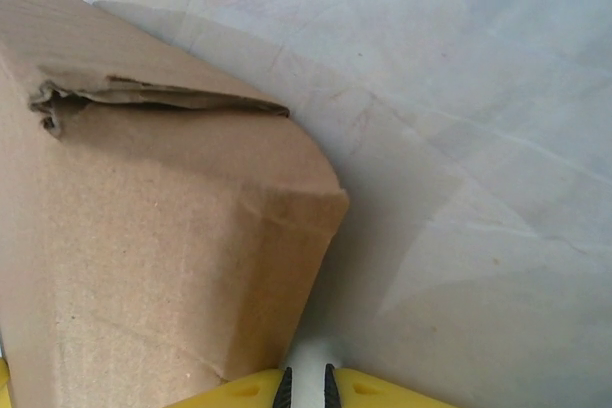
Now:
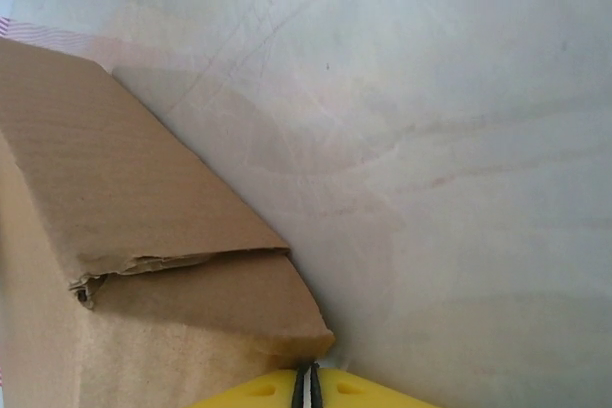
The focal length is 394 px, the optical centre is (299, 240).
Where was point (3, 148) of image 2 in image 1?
out of view
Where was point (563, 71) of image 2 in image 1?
out of view
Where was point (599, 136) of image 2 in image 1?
out of view
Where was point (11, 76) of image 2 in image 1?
out of view
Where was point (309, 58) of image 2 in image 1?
out of view
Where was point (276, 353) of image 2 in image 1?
moved
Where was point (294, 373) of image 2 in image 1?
on the gripper
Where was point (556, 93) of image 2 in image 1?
out of view
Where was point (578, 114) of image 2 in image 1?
out of view
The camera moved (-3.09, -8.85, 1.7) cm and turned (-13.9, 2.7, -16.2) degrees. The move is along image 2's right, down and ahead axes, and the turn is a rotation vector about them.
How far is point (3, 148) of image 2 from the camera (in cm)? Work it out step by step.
Match in image 1: out of view, so can't triangulate
Depth ≈ 10.6 cm
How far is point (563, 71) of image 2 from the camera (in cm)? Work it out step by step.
Match in image 1: out of view, so can't triangulate
Depth ≈ 5.6 cm
